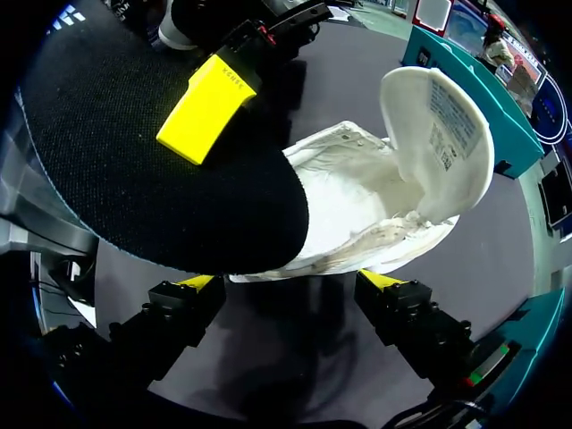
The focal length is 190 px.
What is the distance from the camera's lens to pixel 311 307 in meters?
0.17

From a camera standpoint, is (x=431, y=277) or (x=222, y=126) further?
(x=431, y=277)

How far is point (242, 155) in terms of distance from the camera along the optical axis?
0.272 feet

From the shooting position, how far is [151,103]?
0.149ft

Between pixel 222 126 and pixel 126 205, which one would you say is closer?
pixel 126 205

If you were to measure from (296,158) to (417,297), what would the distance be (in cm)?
11.8

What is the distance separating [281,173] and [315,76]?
31.7 centimetres

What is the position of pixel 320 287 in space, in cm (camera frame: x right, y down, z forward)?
(3.1, 8.3, 17.8)

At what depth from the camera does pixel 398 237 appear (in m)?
0.10

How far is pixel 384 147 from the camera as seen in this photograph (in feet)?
0.39

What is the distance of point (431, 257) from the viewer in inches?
7.06

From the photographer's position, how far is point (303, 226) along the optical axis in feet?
0.37

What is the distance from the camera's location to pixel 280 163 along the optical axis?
102 millimetres

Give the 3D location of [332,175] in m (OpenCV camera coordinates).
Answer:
(0.038, -0.026, 0.165)

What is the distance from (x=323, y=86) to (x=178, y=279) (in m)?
0.38

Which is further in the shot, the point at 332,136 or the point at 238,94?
the point at 332,136

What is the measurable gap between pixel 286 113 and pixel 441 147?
0.24 metres
